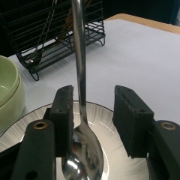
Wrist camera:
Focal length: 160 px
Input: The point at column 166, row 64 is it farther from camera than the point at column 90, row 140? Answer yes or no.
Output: Yes
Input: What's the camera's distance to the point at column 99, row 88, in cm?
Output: 30.4
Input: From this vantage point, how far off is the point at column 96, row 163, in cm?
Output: 11.6
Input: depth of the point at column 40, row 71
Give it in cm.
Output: 36.9
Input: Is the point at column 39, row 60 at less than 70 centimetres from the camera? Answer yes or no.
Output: Yes
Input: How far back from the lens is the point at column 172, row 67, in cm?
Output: 32.3
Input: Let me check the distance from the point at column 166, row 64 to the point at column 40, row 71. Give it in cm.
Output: 26.8
